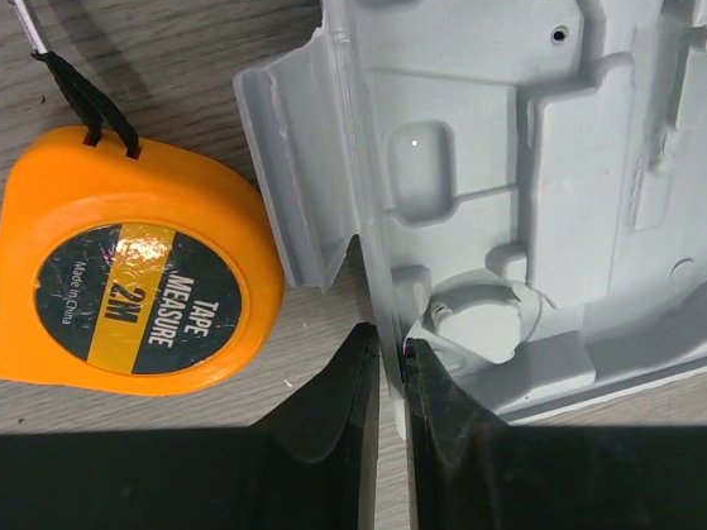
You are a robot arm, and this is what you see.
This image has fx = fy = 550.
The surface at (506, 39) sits 0.110 meters from the camera.
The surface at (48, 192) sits 0.106 meters from the camera.
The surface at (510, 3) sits 0.106 meters from the camera.
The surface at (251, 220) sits 0.117 meters from the camera.
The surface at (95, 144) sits 0.108 meters from the camera.
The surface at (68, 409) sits 0.161 meters from the camera.
